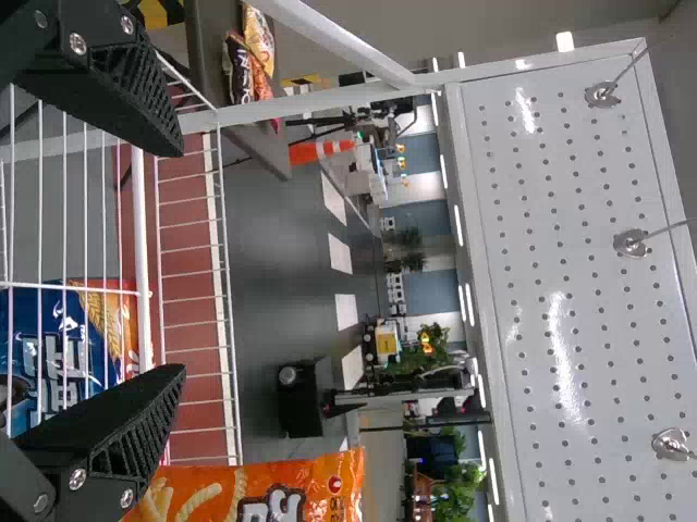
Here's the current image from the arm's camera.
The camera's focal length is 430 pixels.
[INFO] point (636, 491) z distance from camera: 34.4 cm
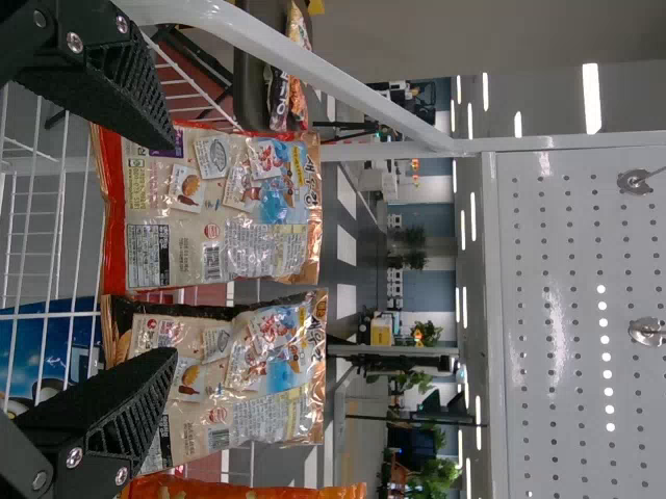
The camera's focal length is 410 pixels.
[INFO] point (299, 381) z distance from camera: 40.3 cm
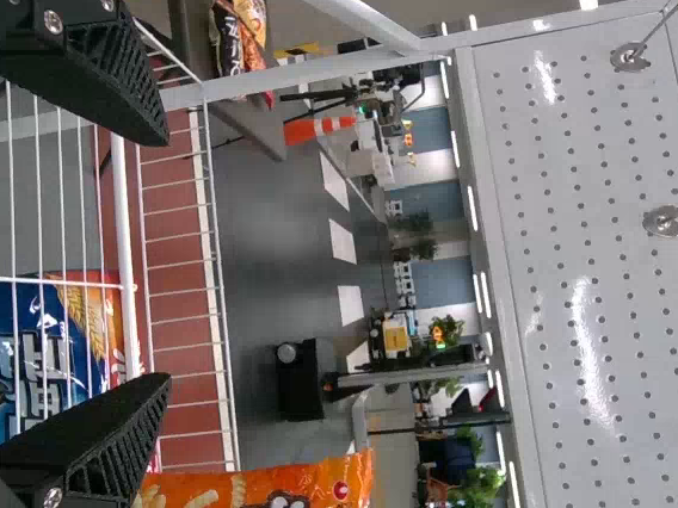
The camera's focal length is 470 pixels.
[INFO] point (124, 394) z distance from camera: 14.9 cm
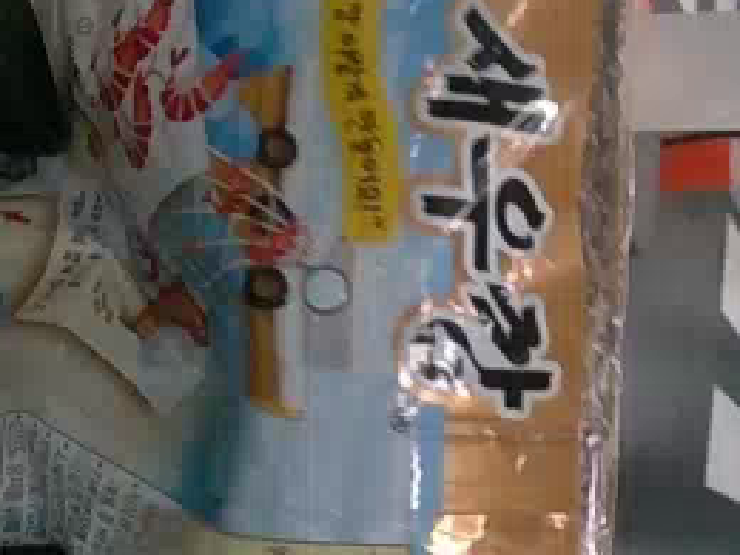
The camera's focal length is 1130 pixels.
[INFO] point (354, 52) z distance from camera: 12.4 cm
